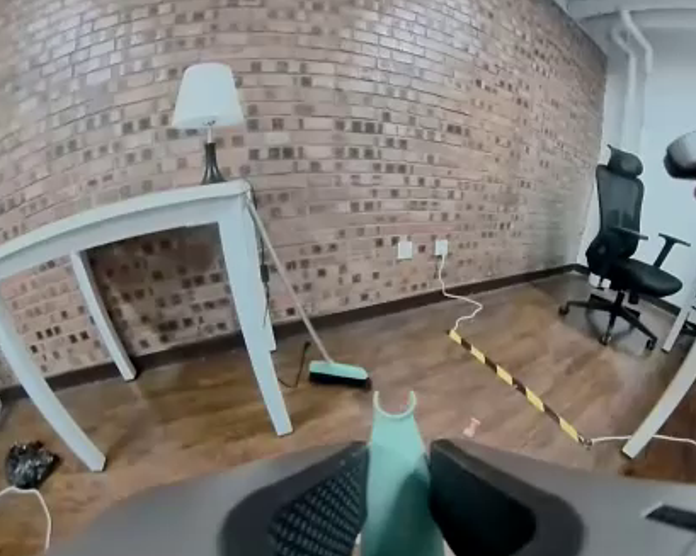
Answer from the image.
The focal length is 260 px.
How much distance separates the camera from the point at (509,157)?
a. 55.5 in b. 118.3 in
a
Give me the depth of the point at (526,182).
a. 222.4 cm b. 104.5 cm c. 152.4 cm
c
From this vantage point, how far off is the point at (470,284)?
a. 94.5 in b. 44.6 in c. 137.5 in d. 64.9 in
d
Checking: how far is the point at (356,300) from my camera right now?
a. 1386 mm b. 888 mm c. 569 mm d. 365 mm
a
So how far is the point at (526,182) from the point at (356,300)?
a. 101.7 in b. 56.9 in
b
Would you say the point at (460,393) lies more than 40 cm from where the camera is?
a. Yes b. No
a
